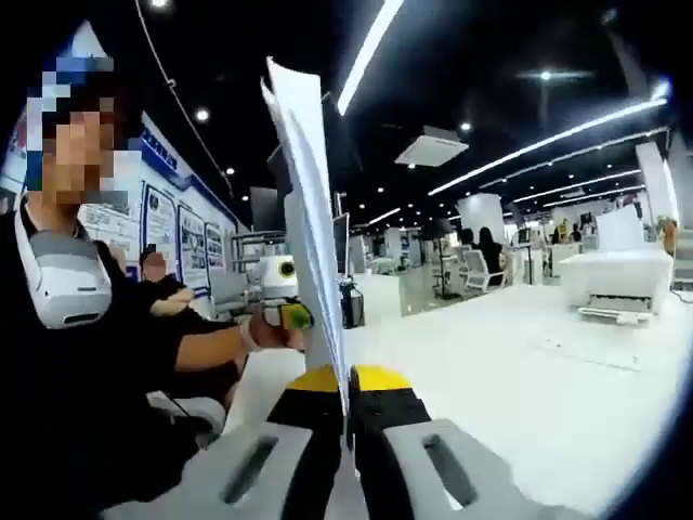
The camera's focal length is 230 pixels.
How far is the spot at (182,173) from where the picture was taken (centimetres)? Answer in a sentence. The distance from the camera to the spot at (182,173) is 223.3cm.
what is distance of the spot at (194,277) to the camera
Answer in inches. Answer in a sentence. The spot at (194,277) sits 101.3in from the camera.
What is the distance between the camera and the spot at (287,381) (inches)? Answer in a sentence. The z-distance from the camera to the spot at (287,381) is 15.0in.
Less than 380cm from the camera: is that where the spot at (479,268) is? yes
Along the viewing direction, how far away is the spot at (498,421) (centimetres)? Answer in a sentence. The estimated depth of the spot at (498,421) from the camera is 18.1cm.
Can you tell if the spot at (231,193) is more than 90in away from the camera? yes
